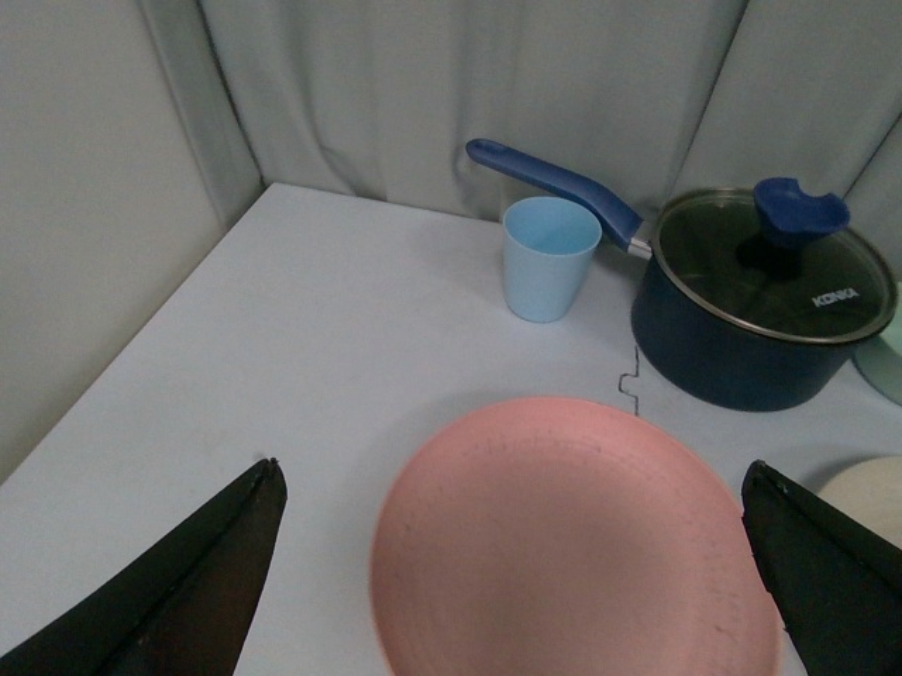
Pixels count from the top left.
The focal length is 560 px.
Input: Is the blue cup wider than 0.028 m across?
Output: Yep.
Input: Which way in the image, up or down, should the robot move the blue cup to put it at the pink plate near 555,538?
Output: Down.
